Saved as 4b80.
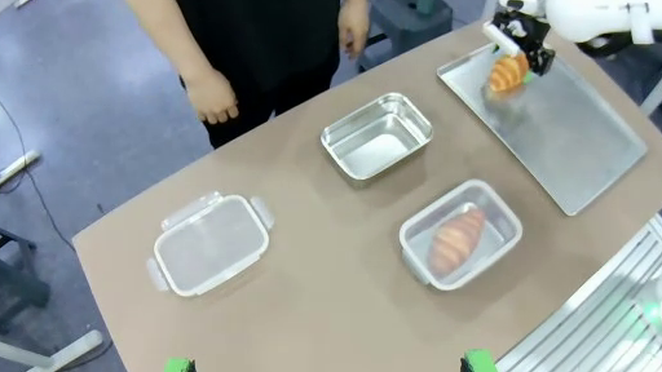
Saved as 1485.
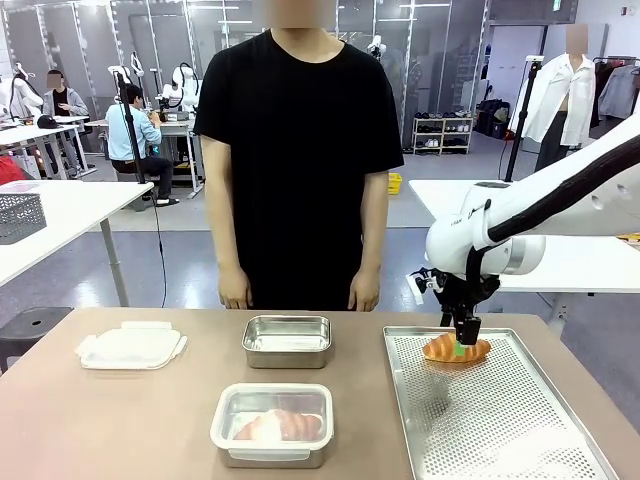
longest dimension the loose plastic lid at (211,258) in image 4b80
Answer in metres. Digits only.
0.23
